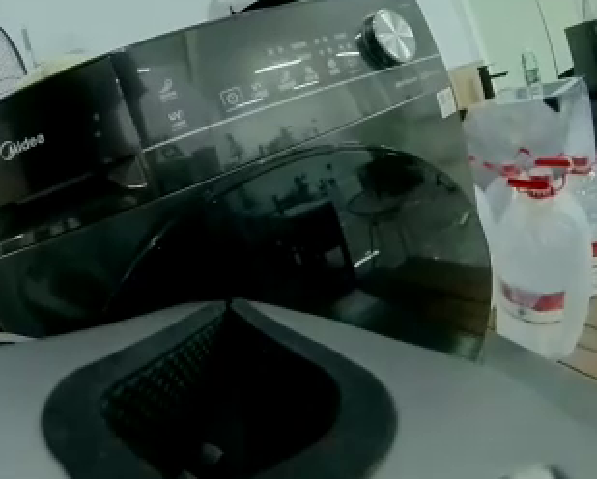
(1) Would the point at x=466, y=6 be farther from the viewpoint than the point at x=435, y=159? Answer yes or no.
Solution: Yes.
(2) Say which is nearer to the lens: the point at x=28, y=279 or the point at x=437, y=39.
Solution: The point at x=28, y=279.
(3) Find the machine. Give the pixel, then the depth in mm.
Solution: x=194, y=141, 219 millimeters
